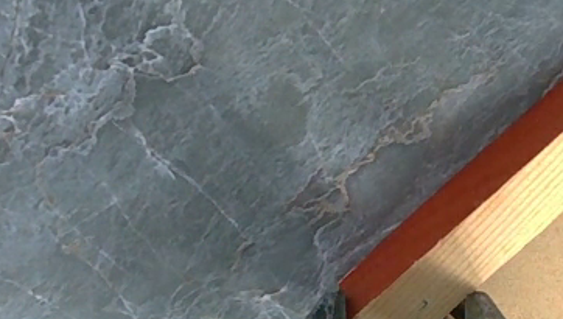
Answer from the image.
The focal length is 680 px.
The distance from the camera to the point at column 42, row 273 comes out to 15 cm.
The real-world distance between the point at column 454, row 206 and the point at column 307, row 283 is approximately 4 cm.
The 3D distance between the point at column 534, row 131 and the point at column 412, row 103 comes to 3 cm.
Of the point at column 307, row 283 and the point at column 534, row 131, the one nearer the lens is the point at column 534, row 131.
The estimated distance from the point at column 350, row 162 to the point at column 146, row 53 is 5 cm.
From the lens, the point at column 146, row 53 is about 14 cm away.
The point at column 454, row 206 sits 14 cm from the camera.
